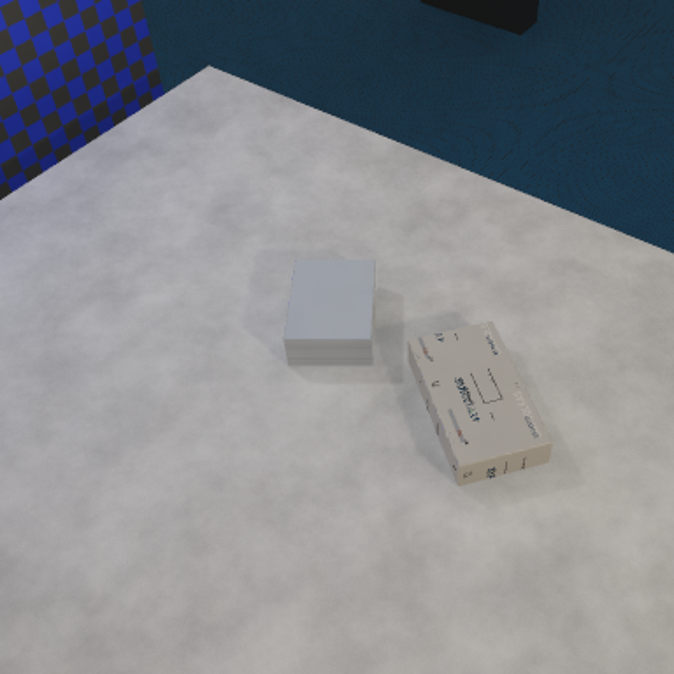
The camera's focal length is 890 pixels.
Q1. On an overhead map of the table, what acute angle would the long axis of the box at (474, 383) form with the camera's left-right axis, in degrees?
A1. 76

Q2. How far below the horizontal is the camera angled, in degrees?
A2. 48

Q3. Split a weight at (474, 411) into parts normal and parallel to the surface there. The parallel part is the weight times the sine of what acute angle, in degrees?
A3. 0

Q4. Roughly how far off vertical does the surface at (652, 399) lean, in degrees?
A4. 90

